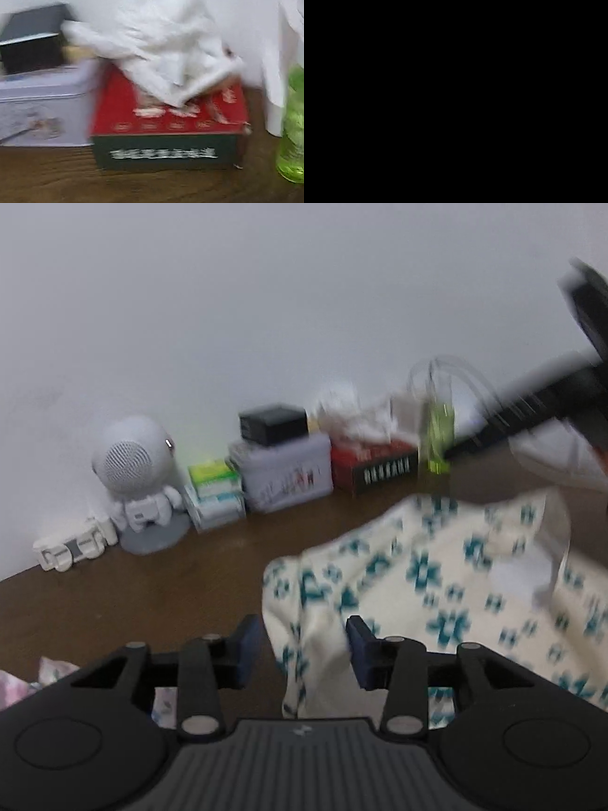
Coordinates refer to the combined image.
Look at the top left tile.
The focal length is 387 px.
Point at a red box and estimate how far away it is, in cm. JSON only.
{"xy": [166, 126], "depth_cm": 24.8}
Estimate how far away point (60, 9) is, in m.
0.28
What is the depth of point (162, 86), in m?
0.24
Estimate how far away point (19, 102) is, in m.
0.28
